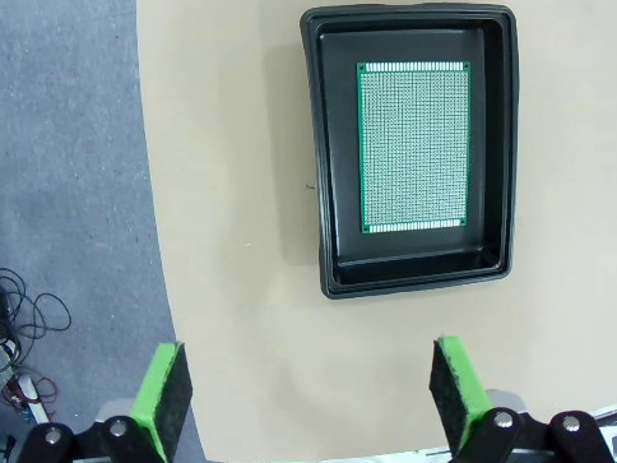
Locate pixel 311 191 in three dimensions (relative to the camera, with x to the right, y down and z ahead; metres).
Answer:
(0.002, -0.028, 0.320)

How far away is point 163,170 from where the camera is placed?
31.1cm

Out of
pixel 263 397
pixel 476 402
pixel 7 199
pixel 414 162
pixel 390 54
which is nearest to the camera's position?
pixel 476 402

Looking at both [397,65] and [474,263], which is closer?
[397,65]

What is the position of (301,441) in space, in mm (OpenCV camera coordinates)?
(-7, 200, 405)

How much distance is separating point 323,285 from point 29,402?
5.648ft

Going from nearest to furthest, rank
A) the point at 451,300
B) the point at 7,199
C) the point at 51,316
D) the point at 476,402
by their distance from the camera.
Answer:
the point at 476,402 → the point at 451,300 → the point at 7,199 → the point at 51,316

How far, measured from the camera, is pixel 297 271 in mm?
341

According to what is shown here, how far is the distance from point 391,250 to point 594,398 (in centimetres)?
31.5

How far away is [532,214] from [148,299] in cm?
122.6

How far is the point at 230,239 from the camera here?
331 mm

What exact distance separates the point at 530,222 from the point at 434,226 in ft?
0.276

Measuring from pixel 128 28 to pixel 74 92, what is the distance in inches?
9.16

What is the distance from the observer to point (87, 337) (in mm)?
1392

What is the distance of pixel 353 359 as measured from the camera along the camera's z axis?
372mm

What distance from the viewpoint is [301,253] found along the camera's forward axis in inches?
13.24

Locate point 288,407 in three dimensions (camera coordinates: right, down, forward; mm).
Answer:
(-18, 157, 389)

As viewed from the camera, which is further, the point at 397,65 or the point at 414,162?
the point at 414,162

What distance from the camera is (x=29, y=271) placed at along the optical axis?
1299 millimetres

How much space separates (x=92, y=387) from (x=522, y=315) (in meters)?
1.550

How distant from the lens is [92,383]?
57.72 inches

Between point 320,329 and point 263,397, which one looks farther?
point 263,397

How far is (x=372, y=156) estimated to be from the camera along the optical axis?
1.017ft
